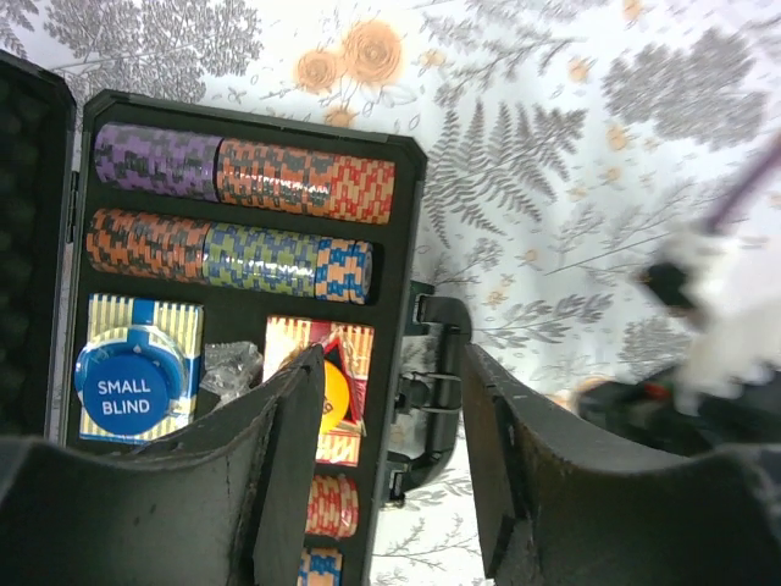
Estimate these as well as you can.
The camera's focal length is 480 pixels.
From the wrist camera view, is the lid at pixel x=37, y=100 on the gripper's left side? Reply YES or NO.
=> YES
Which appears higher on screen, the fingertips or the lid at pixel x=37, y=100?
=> the lid at pixel x=37, y=100
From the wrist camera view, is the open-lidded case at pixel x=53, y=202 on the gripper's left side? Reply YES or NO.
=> YES
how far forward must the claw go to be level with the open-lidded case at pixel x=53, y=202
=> 14.2 centimeters
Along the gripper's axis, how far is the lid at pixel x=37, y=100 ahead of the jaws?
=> 17.0 centimeters
